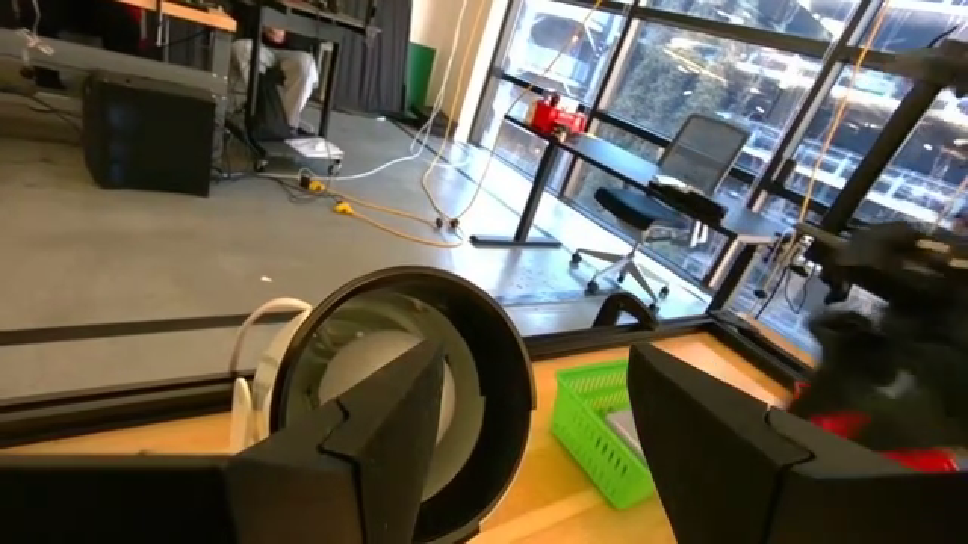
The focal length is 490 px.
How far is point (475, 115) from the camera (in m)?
4.950
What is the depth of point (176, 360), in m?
1.449
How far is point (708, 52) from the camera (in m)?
3.366
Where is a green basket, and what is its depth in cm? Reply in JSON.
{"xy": [577, 420], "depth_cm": 39.3}
